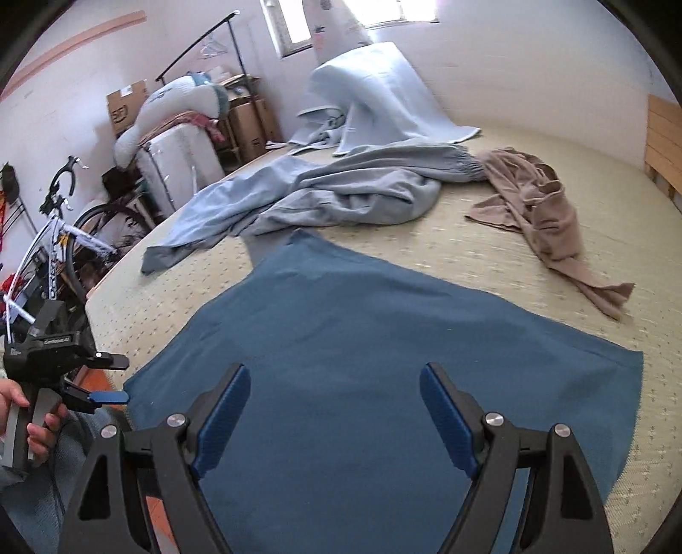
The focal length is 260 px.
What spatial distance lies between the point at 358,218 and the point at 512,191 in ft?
0.964

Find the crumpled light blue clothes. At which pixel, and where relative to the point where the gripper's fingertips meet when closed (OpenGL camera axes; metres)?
(341, 192), offset (0.009, 0.223, -0.321)

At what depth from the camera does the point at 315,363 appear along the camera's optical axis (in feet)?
0.812

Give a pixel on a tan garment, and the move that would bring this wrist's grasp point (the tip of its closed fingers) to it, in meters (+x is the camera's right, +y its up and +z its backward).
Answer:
[541, 213], offset (0.258, 0.140, -0.114)

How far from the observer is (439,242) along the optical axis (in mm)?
348

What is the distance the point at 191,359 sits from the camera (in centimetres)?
28.0

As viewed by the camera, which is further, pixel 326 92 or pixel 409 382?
pixel 326 92

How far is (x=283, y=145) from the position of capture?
116.1 cm

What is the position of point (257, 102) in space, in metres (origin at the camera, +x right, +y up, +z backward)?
(-0.483, 1.188, -1.238)

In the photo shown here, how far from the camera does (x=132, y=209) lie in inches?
49.12

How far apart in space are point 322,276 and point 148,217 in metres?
1.687

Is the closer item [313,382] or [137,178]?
[313,382]

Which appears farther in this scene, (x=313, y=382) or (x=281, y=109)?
(x=281, y=109)

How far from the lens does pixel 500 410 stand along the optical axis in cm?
16.9

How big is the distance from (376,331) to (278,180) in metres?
0.462

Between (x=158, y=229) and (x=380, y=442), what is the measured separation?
0.945 meters

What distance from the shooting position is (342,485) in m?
0.163

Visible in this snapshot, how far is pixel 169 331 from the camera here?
1.147ft

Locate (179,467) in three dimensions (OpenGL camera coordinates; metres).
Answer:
(-0.042, -0.046, -0.049)
